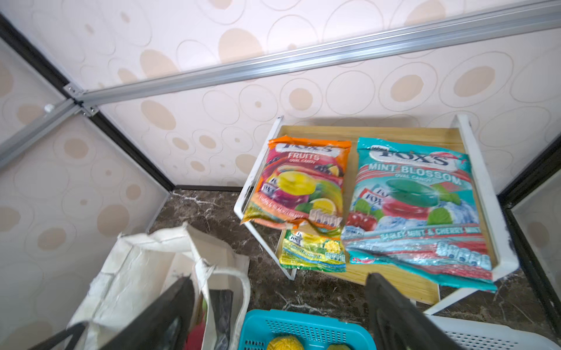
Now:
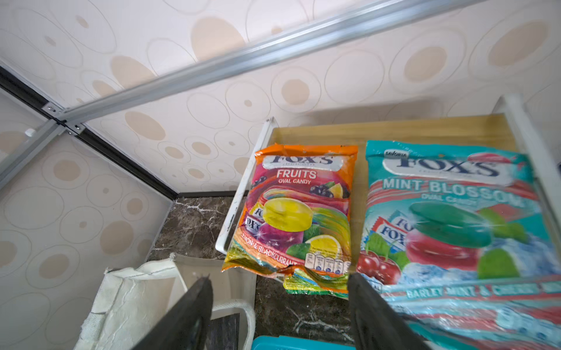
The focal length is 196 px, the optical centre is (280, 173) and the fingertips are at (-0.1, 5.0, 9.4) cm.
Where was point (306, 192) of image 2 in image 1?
[311, 168]
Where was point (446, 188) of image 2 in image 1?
[412, 170]
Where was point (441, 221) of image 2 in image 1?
[407, 190]
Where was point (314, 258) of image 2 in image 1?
[315, 213]
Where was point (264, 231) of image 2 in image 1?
[278, 194]
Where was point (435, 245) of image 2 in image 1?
[402, 205]
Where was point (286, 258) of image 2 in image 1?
[294, 213]
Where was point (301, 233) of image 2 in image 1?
[307, 196]
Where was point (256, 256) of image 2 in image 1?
[271, 212]
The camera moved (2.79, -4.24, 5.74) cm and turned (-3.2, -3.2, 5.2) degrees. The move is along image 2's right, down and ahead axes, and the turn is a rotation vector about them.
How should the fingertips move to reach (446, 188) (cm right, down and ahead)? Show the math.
In image 1: (412, 170)
Lens distortion: small
With the camera's turn undone = (412, 170) rotated by (3.2, 3.2, -5.2) degrees = (428, 146)
Shift in y = 146 - 188 = -42 px
Pixels from centre = 146 - 173 = -27 px
Depth = (focal length × move down - pixels from centre × move ahead) / shift = (196 × (-4.24) - (-27) × 5.74) / (-42) = (-831.04 - (-154.98)) / (-42) = -676.06 / (-42) = 16.1 cm
Right of the camera = (x - centre x) × depth / focal length = (446 - 280) × 16.1 / 196 = 13.6 cm
Down from the camera = (y - centre y) × depth / focal length = (188 - 173) × 16.1 / 196 = 1.2 cm
From the fingertips = (right, down, depth) - fingertips = (13.6, 1.2, 16.1) - (-0.1, 5.0, 9.4) = (13.7, -3.8, 6.7) cm
Between the fingers? no
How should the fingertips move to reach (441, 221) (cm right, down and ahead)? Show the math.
In image 1: (407, 190)
Lens distortion: small
With the camera's turn undone = (407, 190) rotated by (3.2, 3.2, -5.2) degrees = (423, 167)
Shift in y = 167 - 221 = -54 px
Pixels from centre = 167 - 173 = -6 px
Depth = (focal length × move down - pixels from centre × move ahead) / shift = (196 × (-4.24) - (-6) × 5.74) / (-54) = (-831.04 - (-34.44)) / (-54) = -796.6 / (-54) = 14.8 cm
Right of the camera ≈ 12.2 cm
Down from the camera ≈ 3.4 cm
From the fingertips = (right, down, depth) - fingertips = (12.2, 3.4, 14.8) - (-0.1, 5.0, 9.4) = (12.3, -1.6, 5.4) cm
Between the fingers? no
